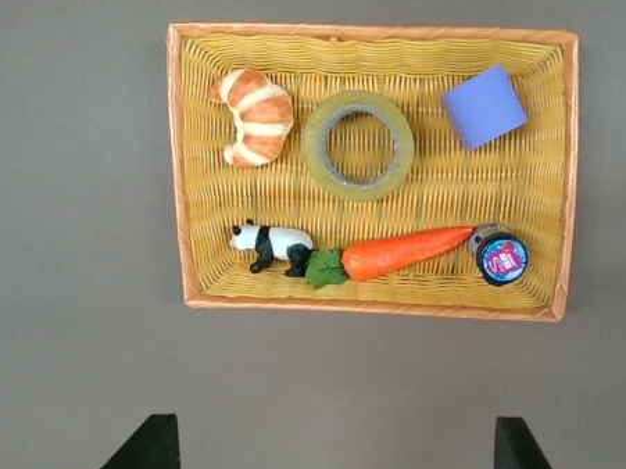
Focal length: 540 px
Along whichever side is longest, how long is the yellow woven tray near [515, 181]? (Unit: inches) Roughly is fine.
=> 16 in
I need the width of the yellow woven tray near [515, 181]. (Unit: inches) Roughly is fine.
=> 11 in
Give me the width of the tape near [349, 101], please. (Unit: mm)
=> 110 mm
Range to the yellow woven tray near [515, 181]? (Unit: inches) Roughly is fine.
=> 23 in
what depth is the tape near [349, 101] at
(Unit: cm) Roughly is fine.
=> 53 cm
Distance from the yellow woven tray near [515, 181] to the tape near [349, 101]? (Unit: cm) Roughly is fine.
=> 20 cm
